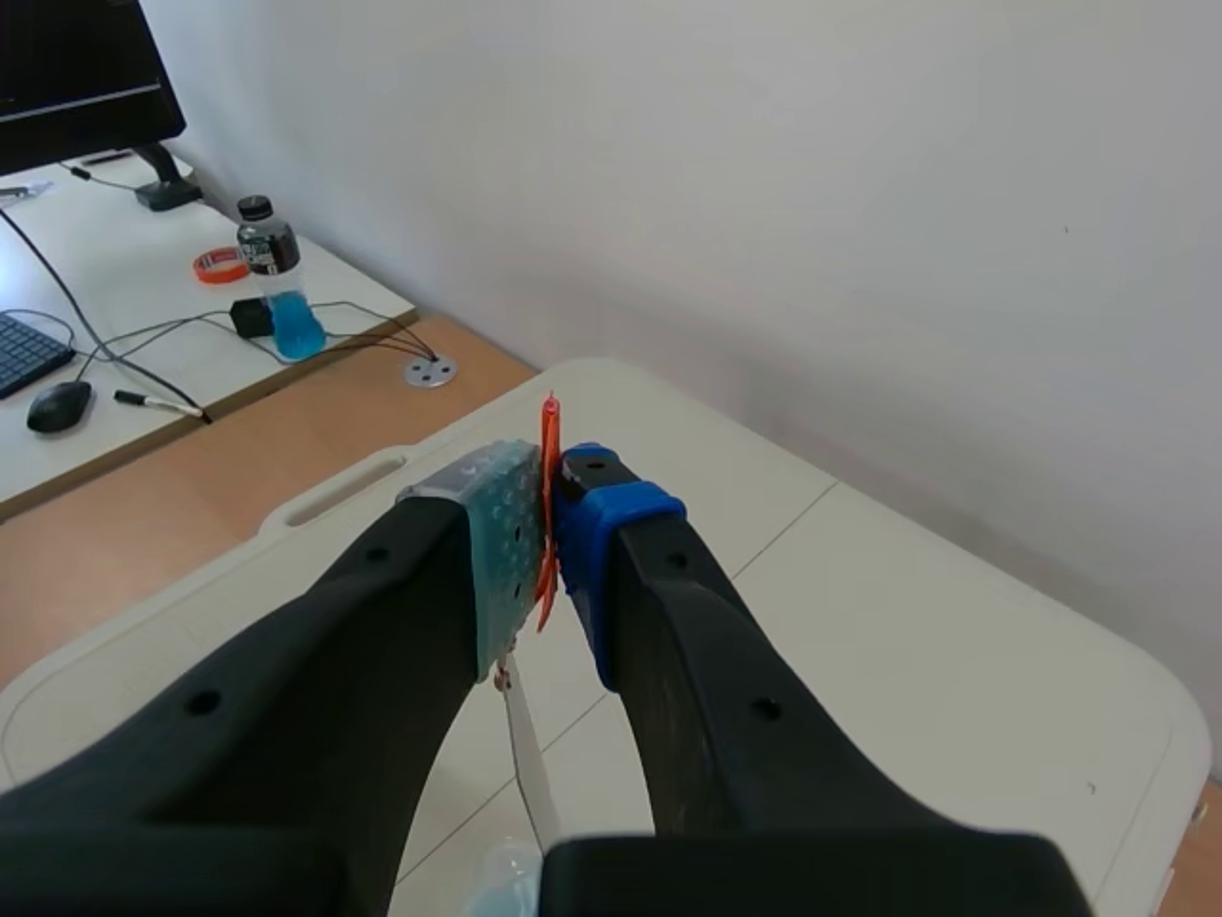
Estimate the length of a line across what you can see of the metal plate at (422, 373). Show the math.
Real size ≈ 7.1 cm
Edges: (405, 370), (455, 370)
Apparent size = 455 − 405 = 50 px
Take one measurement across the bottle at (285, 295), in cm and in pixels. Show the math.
Real size ≈ 22.9 cm
Edges: (253, 197), (307, 359)
Apparent size = √((307 − 253)² + (359 − 197)²) = 171 px
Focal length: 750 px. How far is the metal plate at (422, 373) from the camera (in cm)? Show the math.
Depth = focal length × real size / apparent size = 750 × 7.1 / 50 = 106.5 cm
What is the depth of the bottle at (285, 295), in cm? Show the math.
Depth = focal length × real size / apparent size = 750 × 22.9 / 171 = 100.4 cm
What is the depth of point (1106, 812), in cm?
40.7
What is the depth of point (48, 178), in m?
1.53
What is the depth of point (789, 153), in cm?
63.0
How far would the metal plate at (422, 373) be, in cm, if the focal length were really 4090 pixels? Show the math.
Depth = focal length × real size / apparent size = 4090 × 7.1 / 50 = 580.8 cm
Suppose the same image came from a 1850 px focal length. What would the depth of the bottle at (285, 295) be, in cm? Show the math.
Depth = focal length × real size / apparent size = 1850 × 22.9 / 171 = 247.7 cm
